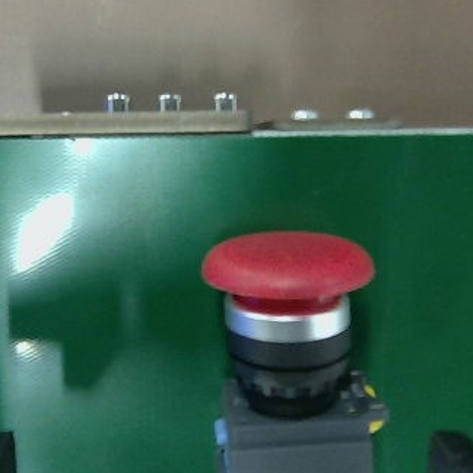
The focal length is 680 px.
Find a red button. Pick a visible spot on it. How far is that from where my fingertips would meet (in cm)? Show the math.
Where the fingertips would meet: pixel (228, 445), depth ≈ 16.0 cm
Red button: pixel (267, 264), depth ≈ 16.8 cm
Forward = object depth − fingertip depth = 16.8 − 16.0 = 0.8 cm
Right of the fingertips ≈ 1.0 cm
Down from the fingertips ≈ -4.2 cm
Distance = √(forward² + right² + down²) = √(0.8² + 1.0² + (-4.2)²) = 4.4 cm
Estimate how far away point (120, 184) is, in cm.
17.8
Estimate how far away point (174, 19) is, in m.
0.239
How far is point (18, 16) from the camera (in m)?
0.239
